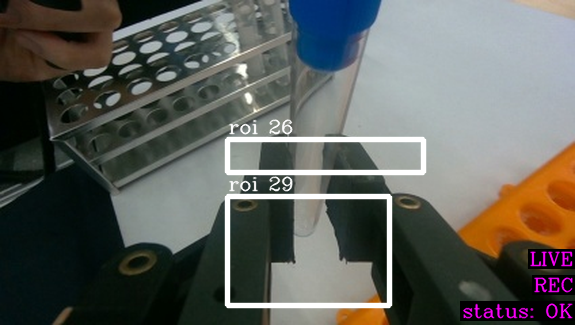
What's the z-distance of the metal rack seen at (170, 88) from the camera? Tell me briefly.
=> 21.4 centimetres.
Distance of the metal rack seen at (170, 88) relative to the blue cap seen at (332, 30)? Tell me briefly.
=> About 19.2 centimetres, straight-line.
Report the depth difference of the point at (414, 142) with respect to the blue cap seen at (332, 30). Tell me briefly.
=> 19.4 centimetres more distance.
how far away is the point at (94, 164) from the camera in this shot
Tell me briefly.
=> Depth: 21.9 centimetres.
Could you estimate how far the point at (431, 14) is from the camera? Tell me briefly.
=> 36.5 centimetres or so.
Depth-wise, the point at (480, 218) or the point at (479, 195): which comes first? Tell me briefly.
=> the point at (480, 218)
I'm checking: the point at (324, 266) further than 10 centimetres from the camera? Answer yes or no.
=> yes
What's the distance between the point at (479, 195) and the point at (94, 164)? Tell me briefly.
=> approx 28.2 centimetres
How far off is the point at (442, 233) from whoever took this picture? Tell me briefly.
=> Roughly 6.4 centimetres.
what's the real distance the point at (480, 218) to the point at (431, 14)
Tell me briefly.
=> They're about 31.6 centimetres apart.
